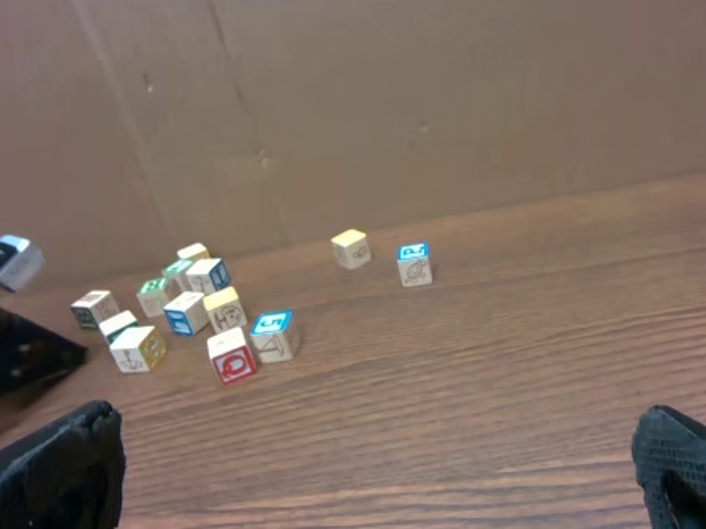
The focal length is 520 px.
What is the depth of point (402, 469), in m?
0.308
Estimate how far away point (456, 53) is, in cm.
54.1
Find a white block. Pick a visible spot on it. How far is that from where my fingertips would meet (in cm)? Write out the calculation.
Where the fingertips would meet: pixel (390, 430), depth ≈ 9.5 cm
White block: pixel (415, 252), depth ≈ 48.3 cm
Forward = object depth − fingertip depth = 48.3 − 9.5 = 38.8 cm
Right of the fingertips ≈ 2.3 cm
Down from the fingertips ≈ -2.4 cm
Distance = √(forward² + right² + down²) = √(38.8² + 2.3² + (-2.4)²) = 38.9 cm
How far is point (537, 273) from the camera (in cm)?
46.6
